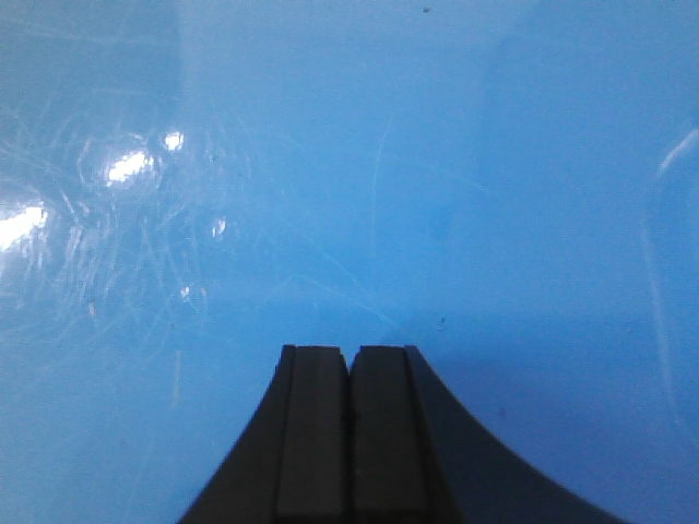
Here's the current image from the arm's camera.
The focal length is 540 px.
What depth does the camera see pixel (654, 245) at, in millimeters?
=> Roughly 168 mm
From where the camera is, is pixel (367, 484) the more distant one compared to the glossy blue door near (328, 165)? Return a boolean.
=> False
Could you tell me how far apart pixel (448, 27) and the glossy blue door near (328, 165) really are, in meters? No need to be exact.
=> Roughly 0.06 m
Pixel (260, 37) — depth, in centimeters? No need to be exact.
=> Roughly 18 cm
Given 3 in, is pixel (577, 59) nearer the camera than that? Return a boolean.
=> False
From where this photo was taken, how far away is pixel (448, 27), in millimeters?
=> Roughly 179 mm
